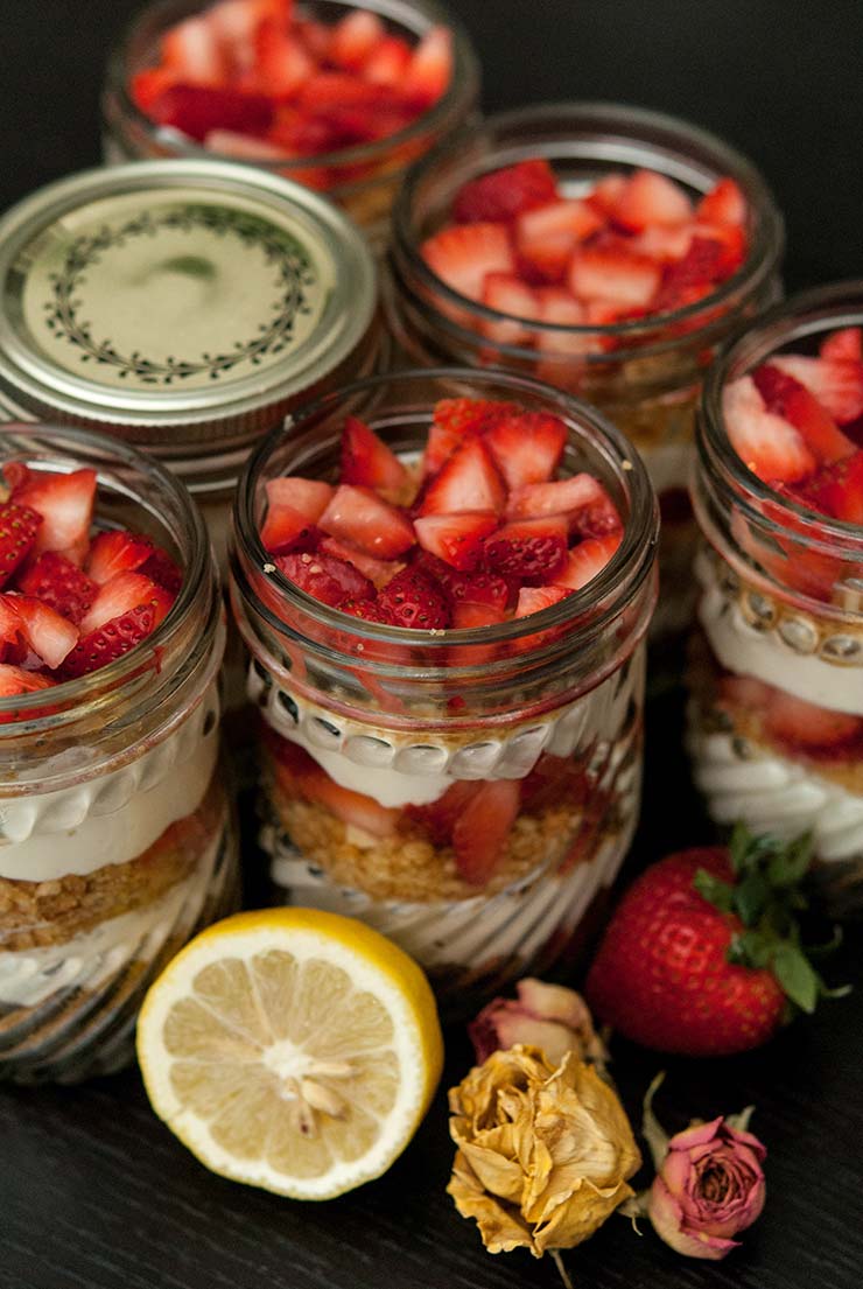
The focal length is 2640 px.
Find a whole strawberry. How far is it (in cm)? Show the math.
Pixel: (707, 948)
Edges: (619, 1031), (808, 850)
Size in the image = sqrt((808 - 619)**2 + (1031 - 850)**2) = 262 px
Physical size ~ 5.1 cm
Distance from the camera = focal length * physical size / size in the image = 2640 * 5.1 / 262 = 51.4 cm
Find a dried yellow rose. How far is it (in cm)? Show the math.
Pixel: (538, 1151)
Edges: (519, 1045), (555, 1247)
Size in the image = sqrt((555 - 519)**2 + (1247 - 1045)**2) = 205 px
Physical size ~ 3.7 cm
Distance from the camera = focal length * physical size / size in the image = 2640 * 3.7 / 205 = 47.6 cm
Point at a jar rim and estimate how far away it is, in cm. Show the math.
Pixel: (502, 634)
Edges: (234, 525), (655, 525)
Size in the image = 655 - 234 = 421 px
Physical size ~ 7.8 cm
Distance from the camera = focal length * physical size / size in the image = 2640 * 7.8 / 421 = 48.9 cm
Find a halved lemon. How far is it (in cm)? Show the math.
Pixel: (293, 1051)
Edges: (144, 1009), (434, 1087)
Size in the image = sqrt((434 - 144)**2 + (1087 - 1009)**2) = 300 px
Physical size ~ 5.6 cm
Distance from the camera = focal length * physical size / size in the image = 2640 * 5.6 / 300 = 49.3 cm
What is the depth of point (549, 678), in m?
0.477
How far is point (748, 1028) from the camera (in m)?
0.512
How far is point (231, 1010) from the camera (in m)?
0.492
